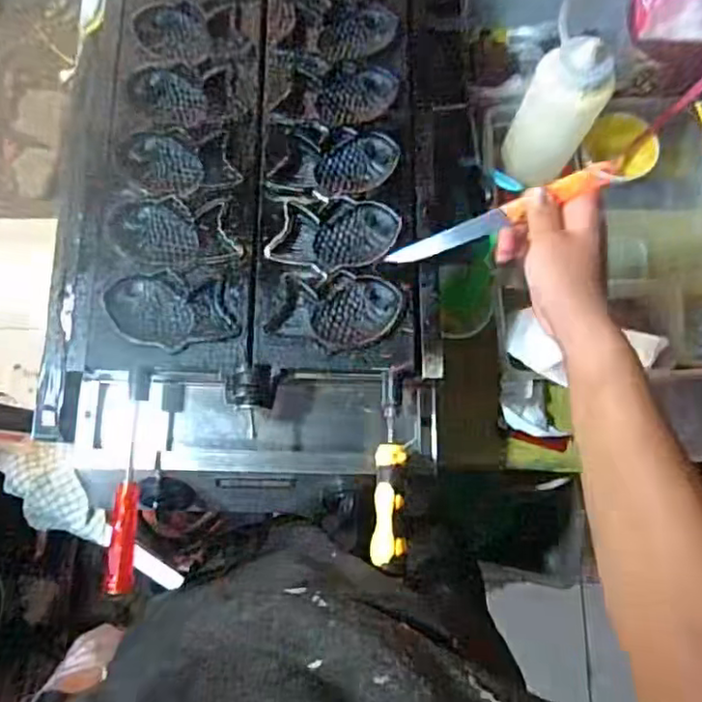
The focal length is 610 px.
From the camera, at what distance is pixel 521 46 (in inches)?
32.92

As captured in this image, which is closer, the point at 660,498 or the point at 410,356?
the point at 660,498

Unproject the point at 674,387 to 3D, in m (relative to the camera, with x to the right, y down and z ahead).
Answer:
(0.366, 0.041, 0.729)

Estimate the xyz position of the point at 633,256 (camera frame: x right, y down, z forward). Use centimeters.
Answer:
(36.1, -12.2, 81.5)

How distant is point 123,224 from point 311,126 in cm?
21.5

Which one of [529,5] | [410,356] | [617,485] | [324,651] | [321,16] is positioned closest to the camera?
[324,651]

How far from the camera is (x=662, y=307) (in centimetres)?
71.7

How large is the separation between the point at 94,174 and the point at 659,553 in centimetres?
59.4

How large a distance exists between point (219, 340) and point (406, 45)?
37.1 centimetres

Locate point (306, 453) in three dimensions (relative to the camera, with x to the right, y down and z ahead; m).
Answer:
(-0.046, 0.104, 0.624)

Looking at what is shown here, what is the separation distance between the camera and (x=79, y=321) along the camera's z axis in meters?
0.581

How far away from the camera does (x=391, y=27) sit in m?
0.655

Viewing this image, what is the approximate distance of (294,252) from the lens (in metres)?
0.595

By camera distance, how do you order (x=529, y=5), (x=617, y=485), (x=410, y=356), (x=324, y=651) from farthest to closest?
(x=529, y=5) → (x=410, y=356) → (x=617, y=485) → (x=324, y=651)

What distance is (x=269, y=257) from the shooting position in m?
0.594

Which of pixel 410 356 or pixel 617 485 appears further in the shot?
pixel 410 356

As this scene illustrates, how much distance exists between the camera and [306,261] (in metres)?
0.593

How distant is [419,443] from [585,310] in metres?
0.216

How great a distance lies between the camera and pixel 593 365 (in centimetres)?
47.3

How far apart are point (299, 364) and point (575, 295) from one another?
9.67 inches

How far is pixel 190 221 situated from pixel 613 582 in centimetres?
47.1

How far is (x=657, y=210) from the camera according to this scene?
0.827m
